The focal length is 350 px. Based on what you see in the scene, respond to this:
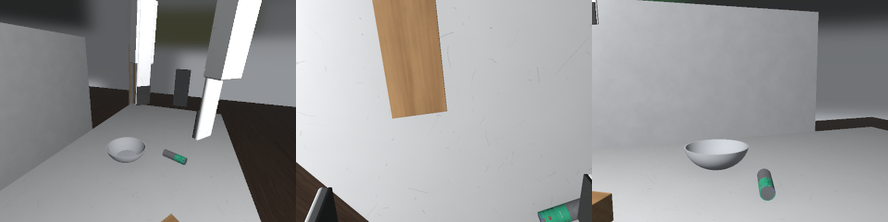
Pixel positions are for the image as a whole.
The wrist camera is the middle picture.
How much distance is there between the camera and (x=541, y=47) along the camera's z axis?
345 millimetres

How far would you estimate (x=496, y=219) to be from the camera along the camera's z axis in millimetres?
421

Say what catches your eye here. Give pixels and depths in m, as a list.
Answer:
- block (410, 44): 0.298 m
- battery (559, 214): 0.404 m

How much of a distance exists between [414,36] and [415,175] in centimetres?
16.1

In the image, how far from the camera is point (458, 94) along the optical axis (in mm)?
355

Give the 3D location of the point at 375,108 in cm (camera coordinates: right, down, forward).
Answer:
(-6.9, -0.3, 35.1)

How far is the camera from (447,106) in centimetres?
35.9

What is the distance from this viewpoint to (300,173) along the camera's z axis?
1.285m

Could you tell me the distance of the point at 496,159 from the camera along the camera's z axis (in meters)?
0.389

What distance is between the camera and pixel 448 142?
375mm

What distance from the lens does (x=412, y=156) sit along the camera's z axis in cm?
37.7

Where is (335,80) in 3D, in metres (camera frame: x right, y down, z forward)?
(-0.104, -0.029, 0.336)

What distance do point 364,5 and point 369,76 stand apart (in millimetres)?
66
